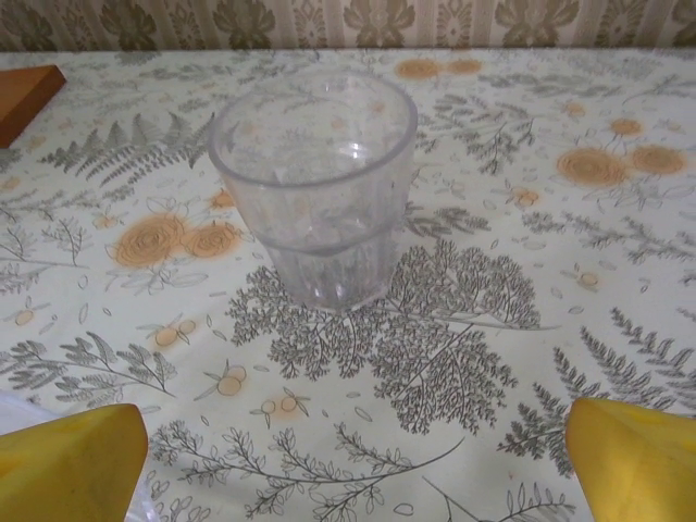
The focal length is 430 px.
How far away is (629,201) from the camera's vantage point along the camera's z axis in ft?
0.807

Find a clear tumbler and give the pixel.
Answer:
(317, 185)

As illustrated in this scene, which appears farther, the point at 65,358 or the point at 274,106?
the point at 65,358

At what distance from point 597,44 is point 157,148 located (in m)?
0.394

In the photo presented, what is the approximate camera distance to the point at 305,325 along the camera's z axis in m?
0.213

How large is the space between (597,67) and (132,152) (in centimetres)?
38.7

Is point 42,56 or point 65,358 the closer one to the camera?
point 65,358

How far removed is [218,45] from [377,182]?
1.330 feet

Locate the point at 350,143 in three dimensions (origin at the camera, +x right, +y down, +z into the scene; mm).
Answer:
(0, -56, 201)

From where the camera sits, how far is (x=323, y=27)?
426mm

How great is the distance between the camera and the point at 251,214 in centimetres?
16.0

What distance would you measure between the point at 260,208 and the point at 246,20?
37.1 centimetres

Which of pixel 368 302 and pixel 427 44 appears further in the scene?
pixel 427 44

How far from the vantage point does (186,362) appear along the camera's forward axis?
0.206 meters

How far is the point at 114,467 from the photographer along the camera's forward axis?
0.273 feet

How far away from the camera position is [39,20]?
489 millimetres

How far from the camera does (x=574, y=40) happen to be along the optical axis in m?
0.381

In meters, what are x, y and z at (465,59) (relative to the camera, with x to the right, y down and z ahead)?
(0.104, -0.182, 0.381)
